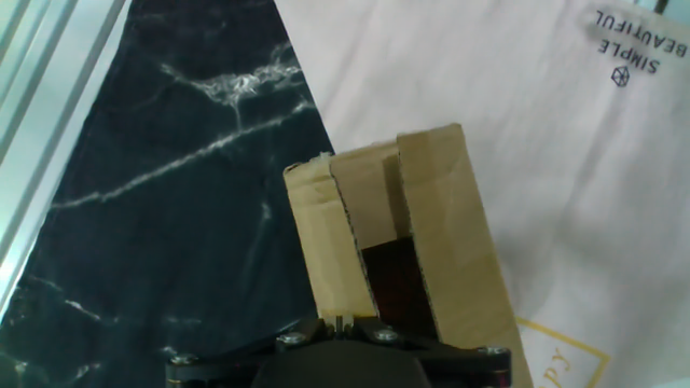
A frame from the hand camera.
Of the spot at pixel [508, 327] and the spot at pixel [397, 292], the spot at pixel [397, 292] is lower.
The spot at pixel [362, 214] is 5.6 inches above the work surface.
